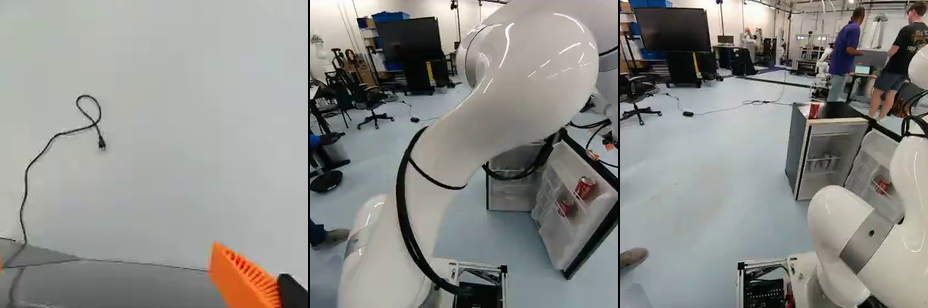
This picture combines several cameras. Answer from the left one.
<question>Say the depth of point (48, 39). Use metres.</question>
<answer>1.361 metres</answer>
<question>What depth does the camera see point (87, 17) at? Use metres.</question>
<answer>1.373 metres</answer>
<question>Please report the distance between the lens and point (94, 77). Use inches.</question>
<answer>49.1 inches</answer>
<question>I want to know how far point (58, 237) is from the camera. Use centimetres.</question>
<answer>100.5 centimetres</answer>
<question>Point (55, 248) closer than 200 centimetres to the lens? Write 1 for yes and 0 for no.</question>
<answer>1</answer>
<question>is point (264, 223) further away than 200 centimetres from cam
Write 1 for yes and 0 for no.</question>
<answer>0</answer>
